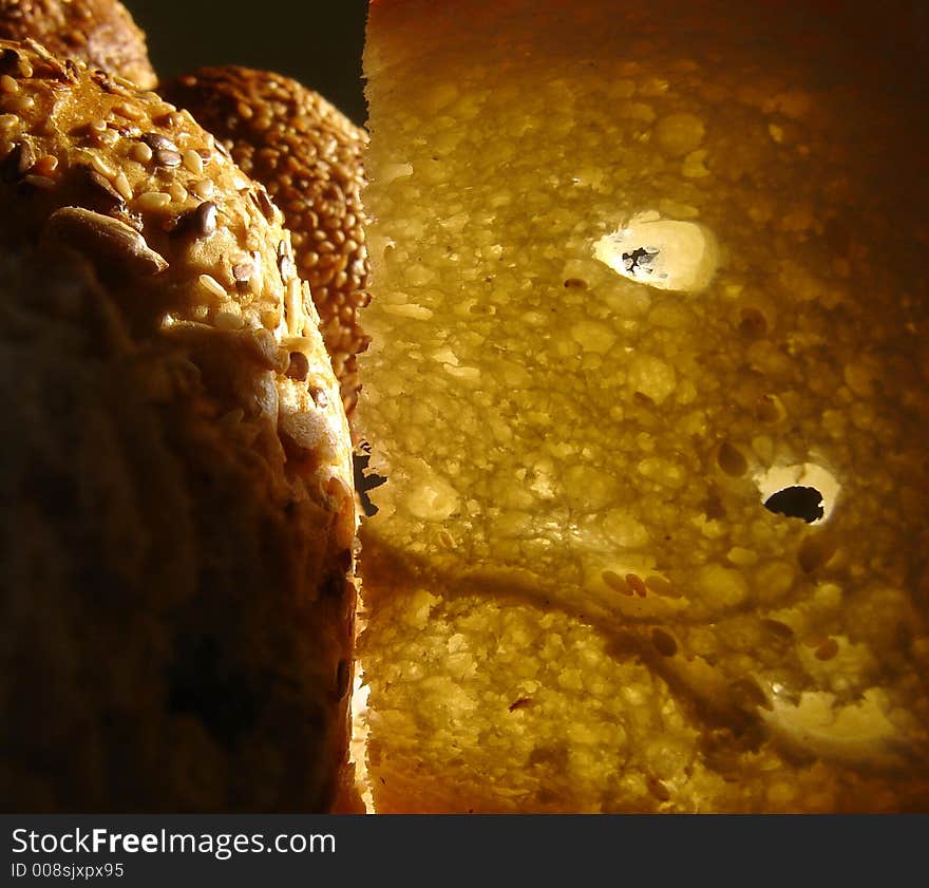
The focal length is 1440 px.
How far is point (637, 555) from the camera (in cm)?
18.2
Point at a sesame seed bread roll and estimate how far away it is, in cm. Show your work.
Position in the image: (298, 186)
Endpoints: (241, 69), (352, 417)
Apparent size = √((352 - 241)² + (417 - 69)²) = 365 px
Physical size ≈ 7.0 cm
Distance = focal length · physical size / apparent size = 1440 · 7.0 / 365 = 27.6 cm
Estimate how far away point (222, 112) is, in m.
0.27
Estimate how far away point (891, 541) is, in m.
0.17
